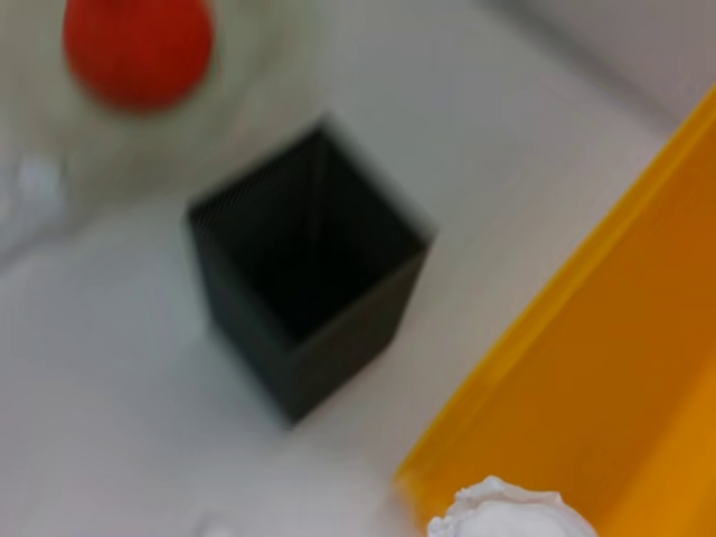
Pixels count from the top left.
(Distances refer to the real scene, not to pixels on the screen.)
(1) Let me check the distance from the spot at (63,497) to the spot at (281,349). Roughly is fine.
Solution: approximately 143 millimetres
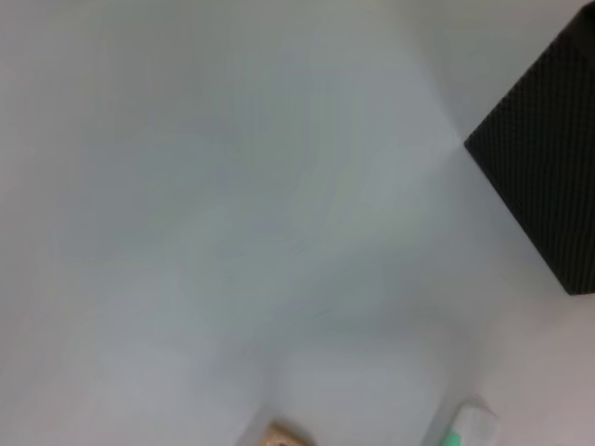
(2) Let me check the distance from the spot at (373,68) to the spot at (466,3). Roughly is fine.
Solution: approximately 46 millimetres
